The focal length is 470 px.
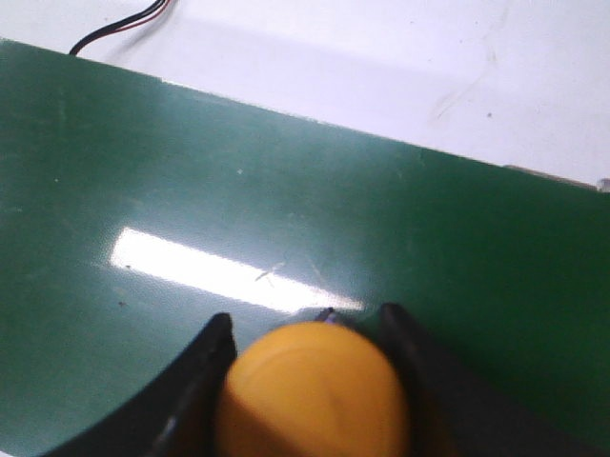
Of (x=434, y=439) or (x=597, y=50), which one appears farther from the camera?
(x=597, y=50)

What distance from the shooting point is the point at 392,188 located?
0.564 ft

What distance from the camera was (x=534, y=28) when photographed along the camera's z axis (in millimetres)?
262

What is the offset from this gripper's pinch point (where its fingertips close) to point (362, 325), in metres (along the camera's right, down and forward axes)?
(0.018, 0.005, 0.045)

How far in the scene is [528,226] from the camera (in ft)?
0.541

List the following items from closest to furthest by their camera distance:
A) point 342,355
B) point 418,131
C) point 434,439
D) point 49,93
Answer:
point 434,439
point 342,355
point 49,93
point 418,131

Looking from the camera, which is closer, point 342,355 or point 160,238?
point 342,355

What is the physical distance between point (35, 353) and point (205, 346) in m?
0.108

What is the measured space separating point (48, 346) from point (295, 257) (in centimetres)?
9.3

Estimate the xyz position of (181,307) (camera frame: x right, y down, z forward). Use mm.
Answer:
(-43, 32, 168)

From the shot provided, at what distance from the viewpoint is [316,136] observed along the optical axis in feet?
0.588

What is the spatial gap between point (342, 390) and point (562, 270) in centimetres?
11.4

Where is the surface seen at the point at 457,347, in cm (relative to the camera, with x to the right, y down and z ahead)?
(5.2, 4.4, 15.8)

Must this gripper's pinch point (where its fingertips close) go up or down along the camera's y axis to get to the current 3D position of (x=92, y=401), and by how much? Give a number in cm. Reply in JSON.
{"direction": "down", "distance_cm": 3.1}

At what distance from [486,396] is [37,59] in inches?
8.17

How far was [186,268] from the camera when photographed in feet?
0.561

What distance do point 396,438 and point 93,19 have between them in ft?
0.973

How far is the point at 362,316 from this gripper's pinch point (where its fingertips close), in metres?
0.049

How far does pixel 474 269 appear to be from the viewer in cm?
16.3

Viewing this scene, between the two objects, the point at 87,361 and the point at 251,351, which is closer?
the point at 251,351

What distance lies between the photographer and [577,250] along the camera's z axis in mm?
162

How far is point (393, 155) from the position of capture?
0.573 ft

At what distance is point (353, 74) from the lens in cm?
26.5

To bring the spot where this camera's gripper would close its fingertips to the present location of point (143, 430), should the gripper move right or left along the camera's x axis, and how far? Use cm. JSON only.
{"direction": "left", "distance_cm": 2.5}

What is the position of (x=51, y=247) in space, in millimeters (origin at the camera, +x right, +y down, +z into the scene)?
(-93, 11, 177)

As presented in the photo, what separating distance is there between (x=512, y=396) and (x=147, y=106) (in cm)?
16.9

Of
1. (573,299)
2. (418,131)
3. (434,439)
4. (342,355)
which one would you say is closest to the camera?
(434,439)
